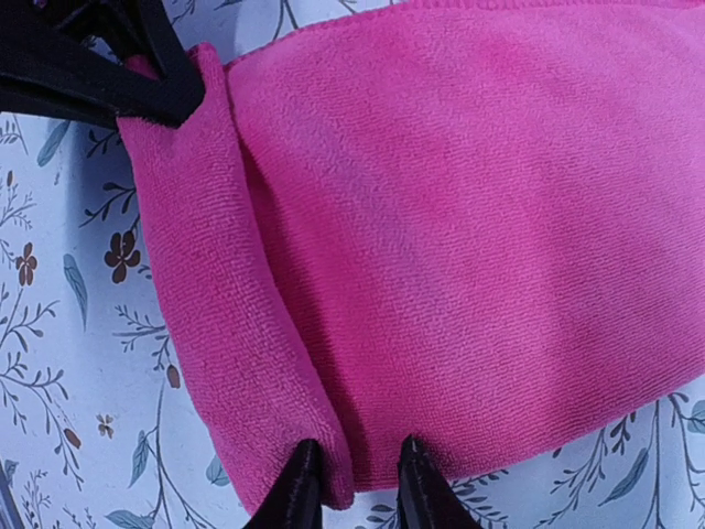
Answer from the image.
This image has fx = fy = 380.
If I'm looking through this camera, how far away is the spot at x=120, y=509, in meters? It's roughly 0.116 m from the lens.
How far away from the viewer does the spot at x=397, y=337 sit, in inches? I'd estimate 3.9 in.
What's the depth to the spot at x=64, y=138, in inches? Roughly 5.0 in from the viewpoint.
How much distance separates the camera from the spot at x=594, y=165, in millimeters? Maybe 96 mm.
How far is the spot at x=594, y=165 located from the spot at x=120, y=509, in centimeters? It comes to 22.2 cm.
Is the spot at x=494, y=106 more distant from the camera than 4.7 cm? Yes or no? Yes.
